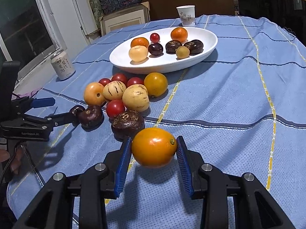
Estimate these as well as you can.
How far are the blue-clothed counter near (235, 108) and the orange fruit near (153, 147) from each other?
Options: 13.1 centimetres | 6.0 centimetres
13.1 centimetres
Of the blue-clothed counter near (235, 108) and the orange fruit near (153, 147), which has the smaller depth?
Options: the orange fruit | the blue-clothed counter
the orange fruit
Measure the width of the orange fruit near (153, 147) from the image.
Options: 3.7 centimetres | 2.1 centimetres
3.7 centimetres
